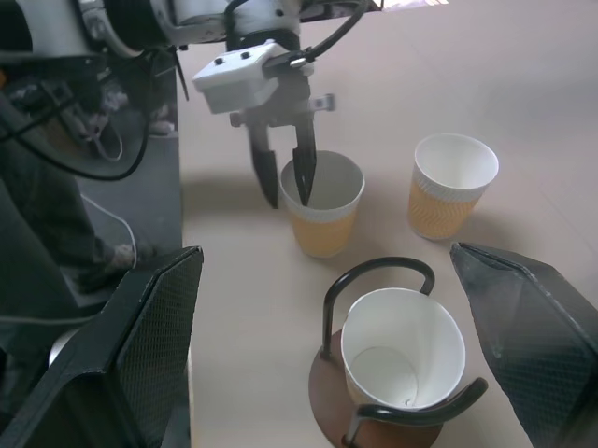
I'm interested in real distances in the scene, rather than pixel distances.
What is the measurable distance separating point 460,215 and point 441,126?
0.578ft

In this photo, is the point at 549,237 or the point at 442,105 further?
the point at 442,105

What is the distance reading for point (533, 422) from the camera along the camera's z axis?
0.069 metres

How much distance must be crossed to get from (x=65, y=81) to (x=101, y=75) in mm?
26

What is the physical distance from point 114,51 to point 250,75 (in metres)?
0.146

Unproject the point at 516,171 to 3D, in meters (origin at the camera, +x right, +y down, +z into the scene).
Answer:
(0.251, -0.060, 0.414)

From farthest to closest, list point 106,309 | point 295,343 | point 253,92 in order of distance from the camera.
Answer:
point 295,343, point 253,92, point 106,309

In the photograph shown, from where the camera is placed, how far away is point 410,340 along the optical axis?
270 mm

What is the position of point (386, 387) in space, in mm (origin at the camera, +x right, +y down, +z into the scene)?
(70, 124, 277)

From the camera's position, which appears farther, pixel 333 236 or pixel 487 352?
pixel 333 236

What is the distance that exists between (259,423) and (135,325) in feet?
0.808

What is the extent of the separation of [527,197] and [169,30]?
0.380 m

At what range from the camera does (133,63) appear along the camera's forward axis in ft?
1.005

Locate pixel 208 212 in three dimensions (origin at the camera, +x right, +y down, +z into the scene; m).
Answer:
(-0.093, -0.013, 0.402)

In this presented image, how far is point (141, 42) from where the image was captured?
278 mm

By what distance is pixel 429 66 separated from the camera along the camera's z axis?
55.6 cm

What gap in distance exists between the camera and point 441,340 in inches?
9.22

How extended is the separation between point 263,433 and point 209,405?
0.047 metres

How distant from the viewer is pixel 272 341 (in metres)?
0.309

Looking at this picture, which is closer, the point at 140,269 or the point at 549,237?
the point at 140,269

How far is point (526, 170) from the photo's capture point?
414 millimetres

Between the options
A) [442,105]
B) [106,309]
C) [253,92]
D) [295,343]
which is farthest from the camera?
[442,105]

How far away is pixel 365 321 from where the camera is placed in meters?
0.260
